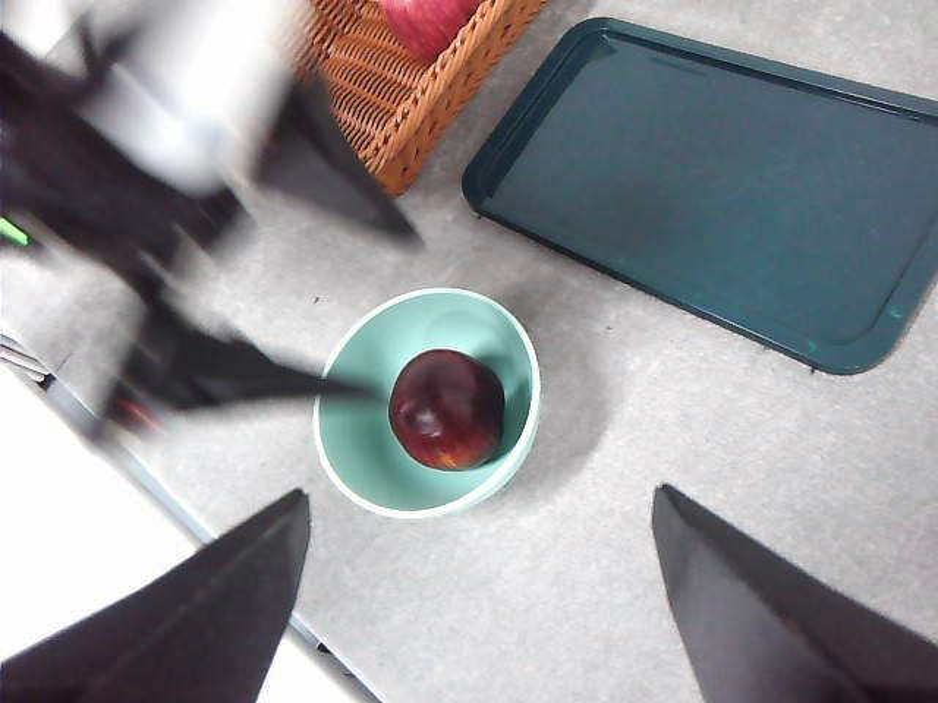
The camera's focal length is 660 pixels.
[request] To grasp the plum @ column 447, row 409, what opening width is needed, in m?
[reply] 0.056 metres
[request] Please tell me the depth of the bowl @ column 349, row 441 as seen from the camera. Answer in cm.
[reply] 33.5 centimetres
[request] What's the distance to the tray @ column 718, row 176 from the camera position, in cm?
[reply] 38.1 centimetres
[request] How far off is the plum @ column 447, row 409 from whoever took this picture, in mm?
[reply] 306 millimetres
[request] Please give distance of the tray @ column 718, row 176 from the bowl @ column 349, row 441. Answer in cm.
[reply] 25.4 centimetres
